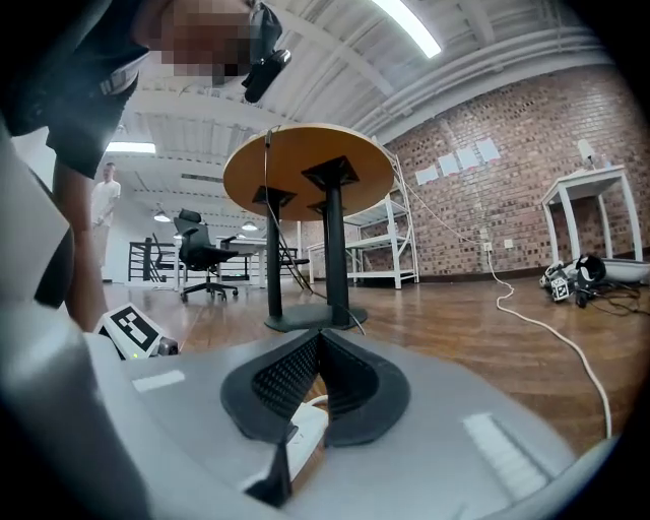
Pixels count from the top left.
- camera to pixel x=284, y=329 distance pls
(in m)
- 0.576 metres
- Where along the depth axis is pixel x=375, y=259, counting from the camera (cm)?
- 225.7 centimetres
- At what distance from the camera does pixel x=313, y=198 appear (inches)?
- 35.4 inches
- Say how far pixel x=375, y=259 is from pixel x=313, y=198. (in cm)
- 164.2 centimetres
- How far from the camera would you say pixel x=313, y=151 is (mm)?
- 513 millimetres
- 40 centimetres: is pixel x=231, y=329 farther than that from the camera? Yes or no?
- yes
